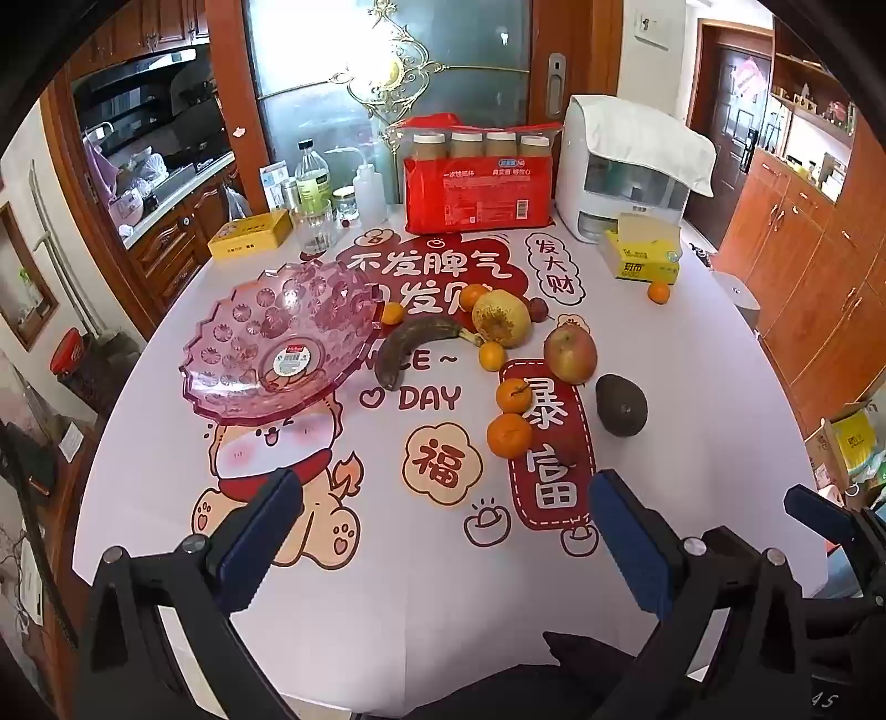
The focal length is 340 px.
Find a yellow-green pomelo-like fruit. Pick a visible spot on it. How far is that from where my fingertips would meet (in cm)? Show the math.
Where the fingertips would meet: at (440, 464), depth ≈ 13.1 cm
Yellow-green pomelo-like fruit: at (501, 319), depth ≈ 39.2 cm
Forward = object depth - fingertip depth = 39.2 - 13.1 = 26.1 cm
Right of the fingertips ≈ 7.1 cm
Down from the fingertips ≈ -10.1 cm
Distance = sqrt(forward^2 + right^2 + down^2) = sqrt(26.1^2 + 7.1^2 + (-10.1)^2) = 28.9 cm
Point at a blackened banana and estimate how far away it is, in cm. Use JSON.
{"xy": [413, 346], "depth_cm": 43.0}
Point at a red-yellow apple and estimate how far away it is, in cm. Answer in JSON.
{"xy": [571, 355], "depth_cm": 36.1}
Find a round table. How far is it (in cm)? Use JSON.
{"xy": [166, 471], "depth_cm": 32.6}
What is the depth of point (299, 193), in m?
0.609
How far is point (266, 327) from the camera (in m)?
0.456
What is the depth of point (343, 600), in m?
0.255
